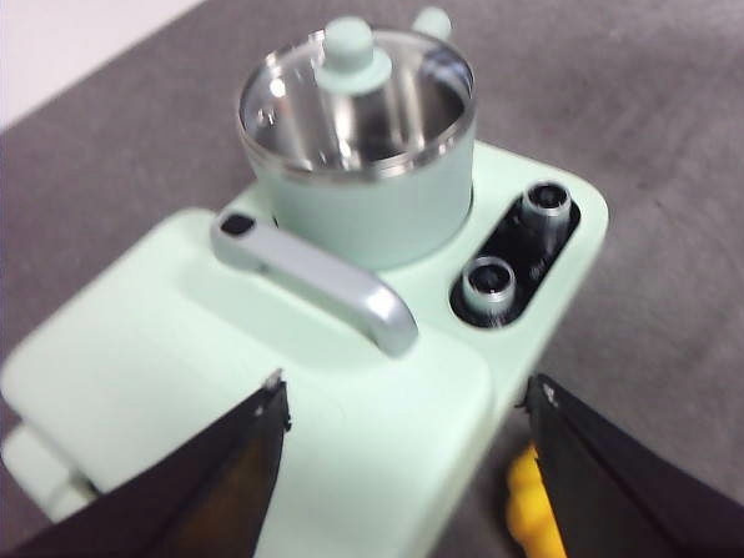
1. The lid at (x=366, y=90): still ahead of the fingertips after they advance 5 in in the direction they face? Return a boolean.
true
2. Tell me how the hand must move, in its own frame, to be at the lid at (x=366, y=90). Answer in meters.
It's 0.027 m to the left, 0.046 m up and 0.262 m forward.
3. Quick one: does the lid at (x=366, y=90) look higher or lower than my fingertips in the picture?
In the picture, the lid at (x=366, y=90) appears higher than the fingertips.
